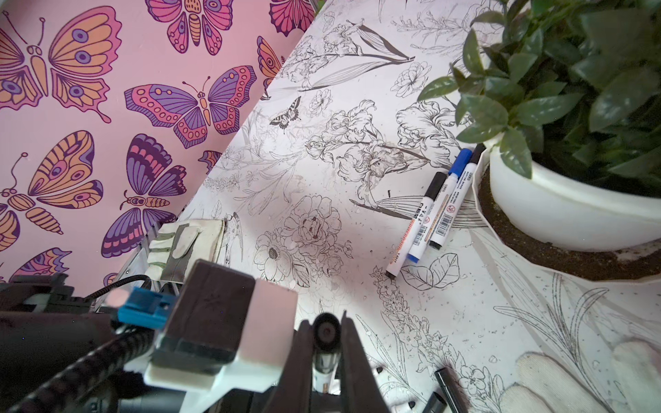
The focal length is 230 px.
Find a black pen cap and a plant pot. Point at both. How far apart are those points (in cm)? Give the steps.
Black pen cap: pixel (439, 178), depth ≈ 28.4 cm
Plant pot: pixel (570, 214), depth ≈ 15.1 cm
Difference across the image ≈ 3.9 cm
Depth difference = 28.4 - 15.1 = 13.3 cm
Total distance = sqrt(difference across the image^2 + depth difference^2) = sqrt(3.9^2 + 13.3^2) = 13.9 cm
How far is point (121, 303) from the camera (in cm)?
8.3
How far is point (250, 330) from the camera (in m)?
0.084
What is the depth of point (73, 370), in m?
0.076
